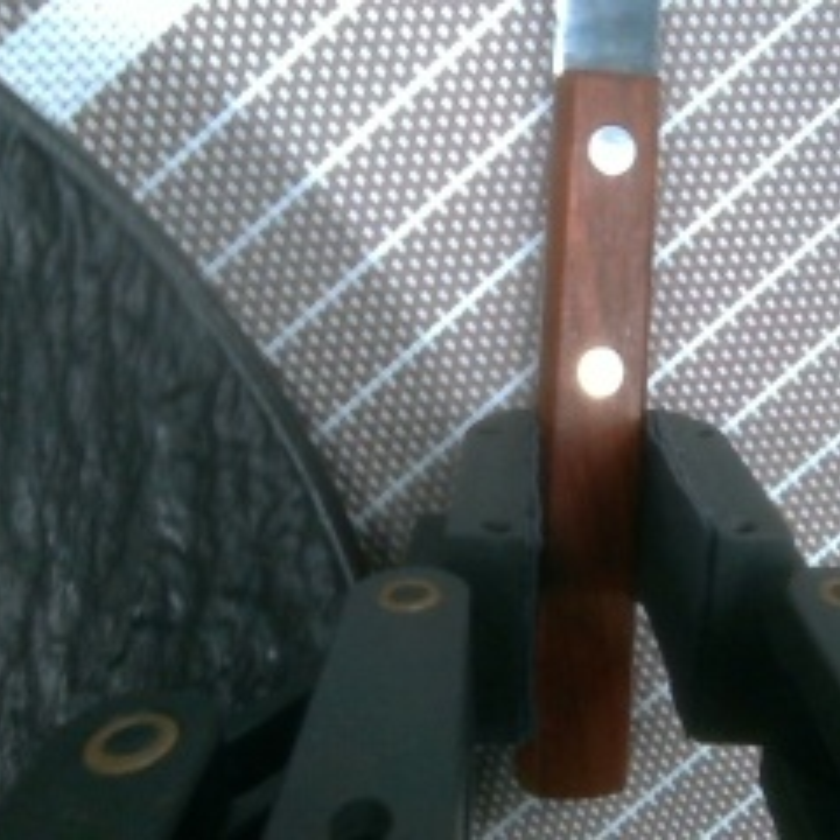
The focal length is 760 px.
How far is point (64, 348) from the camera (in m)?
0.084
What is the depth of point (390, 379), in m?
0.105
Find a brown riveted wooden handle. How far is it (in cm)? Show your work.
Position in the image: (600, 218)
Edge pixels: (572, 797), (606, 73)
Size in the image = sqrt((606 - 572)^2 + (797 - 73)^2) = 725 px
True size: about 8.2 cm
Depth = focal length * true size / size in the image = 760 * 8.2 / 725 = 8.6 cm
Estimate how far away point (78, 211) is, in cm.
7.8
